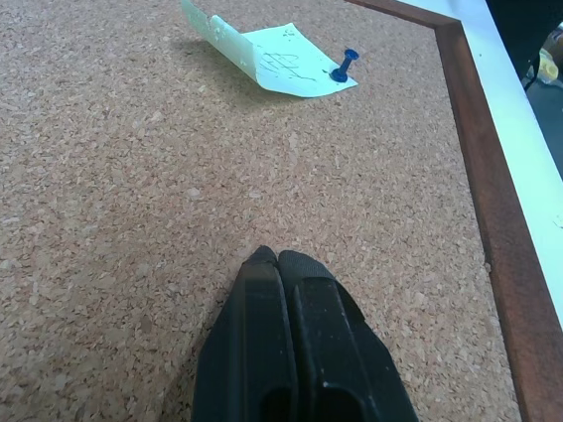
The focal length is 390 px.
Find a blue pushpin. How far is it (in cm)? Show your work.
Pixel: (342, 72)
Edge pixels: (336, 80), (353, 50)
Apparent size = sqrt((353 - 336)**2 + (80 - 50)**2) = 34 px
True size ~ 1.4 cm
Depth = focal length * true size / apparent size = 390 * 1.4 / 34 = 16.1 cm
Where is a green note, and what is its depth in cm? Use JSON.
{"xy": [270, 58], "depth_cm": 17.2}
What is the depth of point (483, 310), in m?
0.114
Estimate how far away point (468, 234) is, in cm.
13.1
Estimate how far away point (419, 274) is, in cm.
11.6
